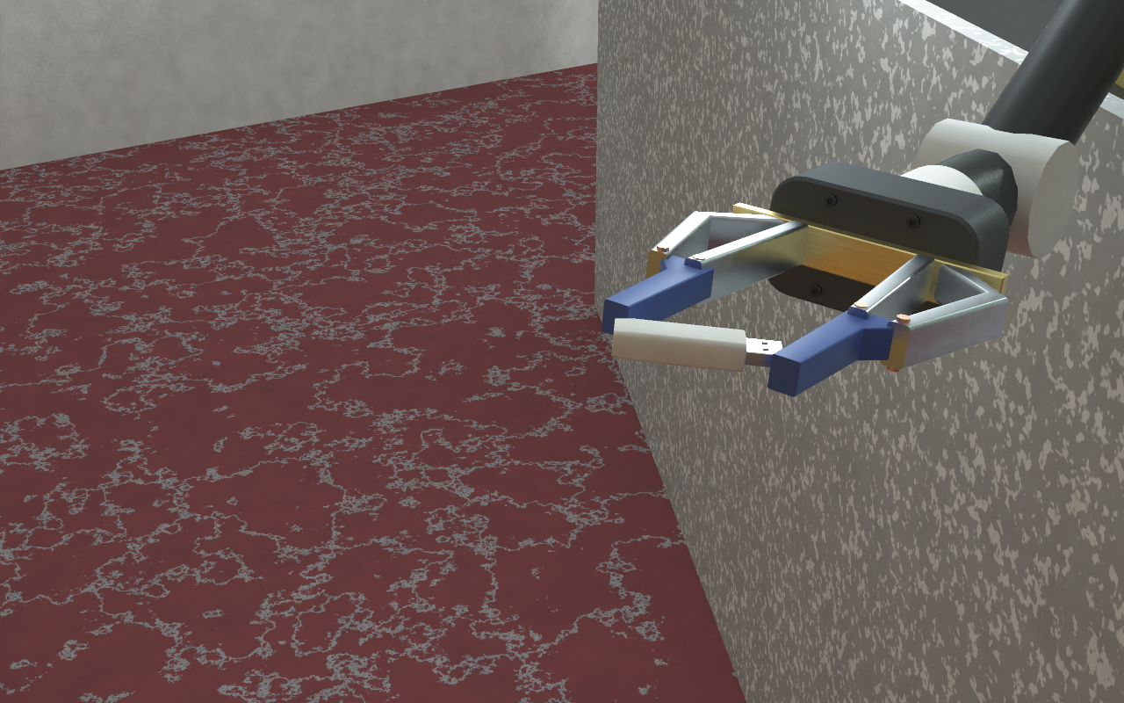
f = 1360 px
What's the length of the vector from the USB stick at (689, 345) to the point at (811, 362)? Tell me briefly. Somewhere around 3.7 cm.
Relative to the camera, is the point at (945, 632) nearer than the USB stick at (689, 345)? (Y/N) N
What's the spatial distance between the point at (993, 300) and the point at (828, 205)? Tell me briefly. Best guess: 8.4 cm.
